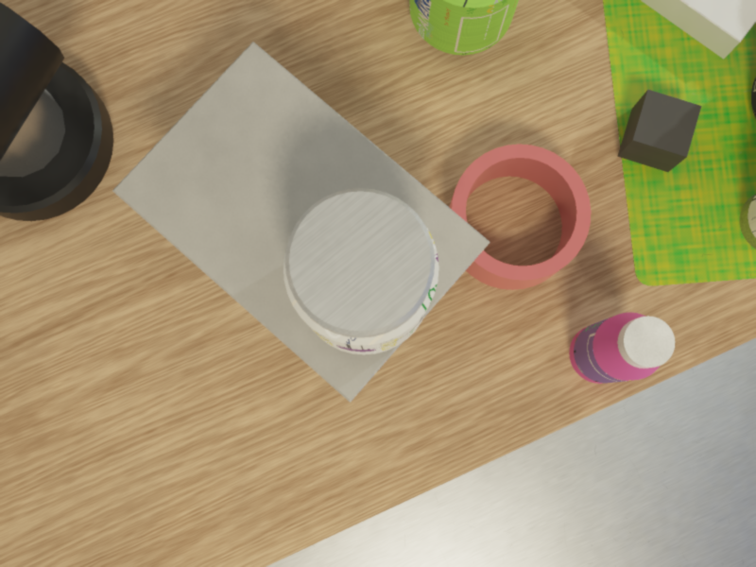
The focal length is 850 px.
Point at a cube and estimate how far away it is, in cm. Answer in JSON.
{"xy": [660, 130], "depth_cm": 59.5}
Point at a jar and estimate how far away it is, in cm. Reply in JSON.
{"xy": [361, 270], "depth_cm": 37.3}
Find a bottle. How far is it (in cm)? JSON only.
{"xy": [621, 348], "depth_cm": 50.3}
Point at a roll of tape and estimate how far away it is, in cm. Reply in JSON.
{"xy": [558, 189], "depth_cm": 60.5}
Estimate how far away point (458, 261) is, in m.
0.471
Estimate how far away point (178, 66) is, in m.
0.646
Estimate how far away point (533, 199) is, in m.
0.629
